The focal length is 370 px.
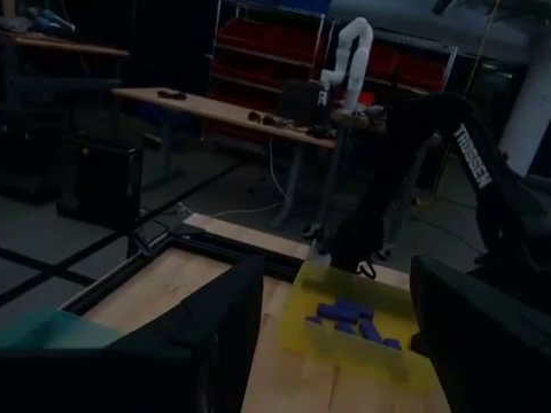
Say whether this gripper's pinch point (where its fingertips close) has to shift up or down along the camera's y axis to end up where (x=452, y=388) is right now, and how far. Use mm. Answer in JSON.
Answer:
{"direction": "down", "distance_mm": 21}

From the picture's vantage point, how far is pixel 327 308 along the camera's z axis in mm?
672

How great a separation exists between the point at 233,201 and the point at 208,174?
2.086 feet

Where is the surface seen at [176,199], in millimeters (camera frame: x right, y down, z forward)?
(-800, -60, 3093)

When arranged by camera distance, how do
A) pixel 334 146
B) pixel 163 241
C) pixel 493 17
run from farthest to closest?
pixel 493 17 → pixel 334 146 → pixel 163 241

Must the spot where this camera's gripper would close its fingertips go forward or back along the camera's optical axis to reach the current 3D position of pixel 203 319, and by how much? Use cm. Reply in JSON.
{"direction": "back", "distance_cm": 3.9}

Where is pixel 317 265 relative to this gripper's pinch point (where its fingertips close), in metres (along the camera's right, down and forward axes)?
(0.064, 0.095, 0.612)

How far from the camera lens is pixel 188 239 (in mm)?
828

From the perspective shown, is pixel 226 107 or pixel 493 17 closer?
pixel 226 107

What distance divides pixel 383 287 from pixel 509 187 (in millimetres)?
332

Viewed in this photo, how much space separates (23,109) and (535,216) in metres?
3.632

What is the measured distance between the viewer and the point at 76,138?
247.2 cm

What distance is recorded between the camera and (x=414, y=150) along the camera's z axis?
57.9cm

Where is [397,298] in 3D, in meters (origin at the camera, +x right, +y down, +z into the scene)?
(0.233, 0.176, 0.688)

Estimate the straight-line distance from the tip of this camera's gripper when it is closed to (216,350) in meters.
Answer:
0.050

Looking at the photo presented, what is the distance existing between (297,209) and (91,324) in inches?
110.65

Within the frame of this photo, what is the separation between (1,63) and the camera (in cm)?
303.4

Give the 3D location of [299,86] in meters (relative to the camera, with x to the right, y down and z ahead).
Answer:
(0.201, -0.996, 3.092)

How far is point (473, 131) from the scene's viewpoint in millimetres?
473

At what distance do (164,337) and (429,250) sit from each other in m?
3.333

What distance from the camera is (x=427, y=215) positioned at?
3.946 m

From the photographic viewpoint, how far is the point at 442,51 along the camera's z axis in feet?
12.863

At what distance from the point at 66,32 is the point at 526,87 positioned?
532.5 centimetres

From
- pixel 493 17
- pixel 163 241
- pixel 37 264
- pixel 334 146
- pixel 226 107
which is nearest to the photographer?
pixel 163 241

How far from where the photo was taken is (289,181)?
3.063m

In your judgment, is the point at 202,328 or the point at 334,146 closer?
the point at 202,328

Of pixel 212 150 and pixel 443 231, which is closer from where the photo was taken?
pixel 443 231
